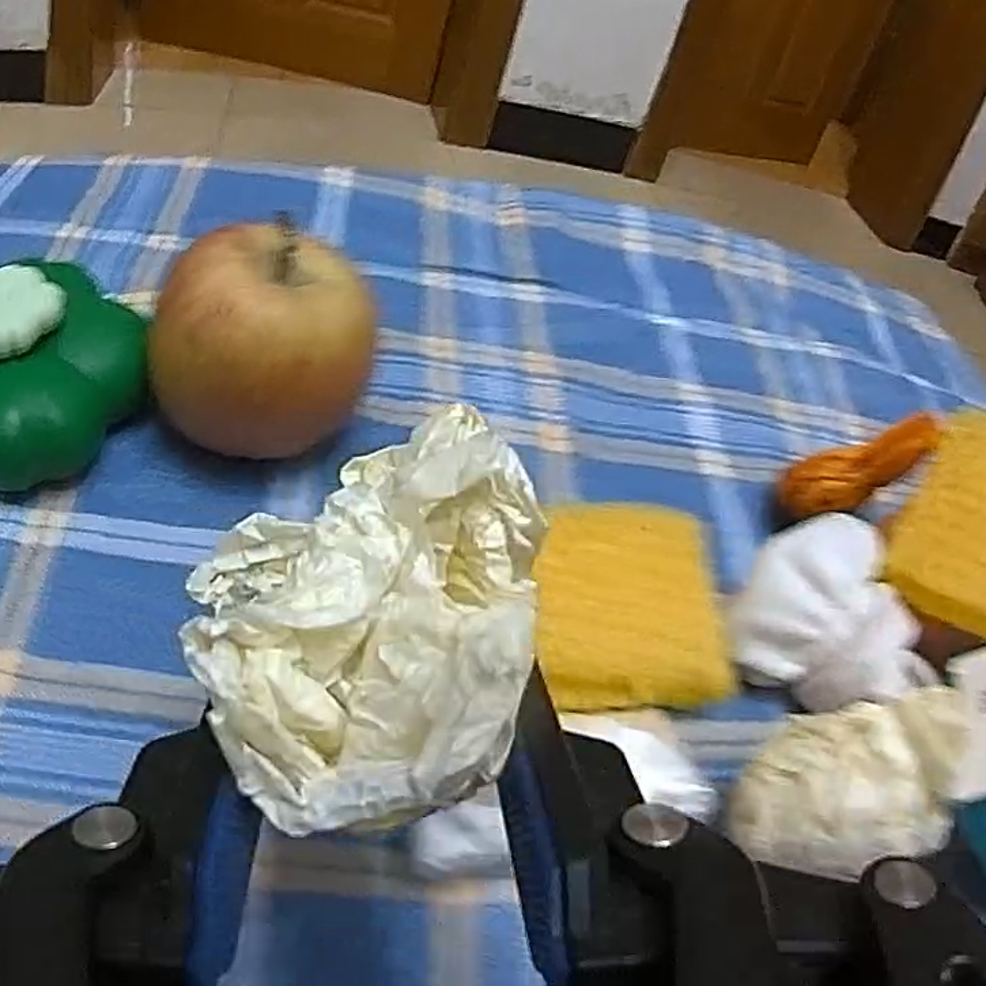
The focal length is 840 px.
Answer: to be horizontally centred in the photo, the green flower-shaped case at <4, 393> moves right.
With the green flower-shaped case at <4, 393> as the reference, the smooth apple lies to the right in the picture.
